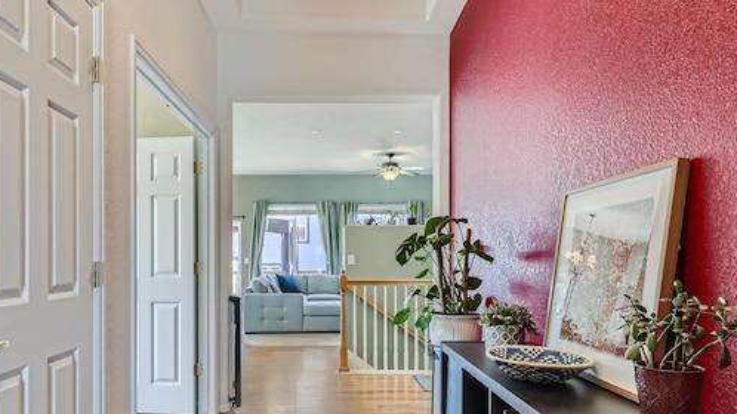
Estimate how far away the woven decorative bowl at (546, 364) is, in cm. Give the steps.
Opposite edges: (486, 355), (594, 366)
True size ~ 31.8 cm
Apparent size = sqrt((594 - 486)**2 + (366 - 355)**2) = 109 px
Focal length ~ 510 px
Distance from the camera = focal length * true size / apparent size = 510 * 31.8 / 109 = 148.8 cm
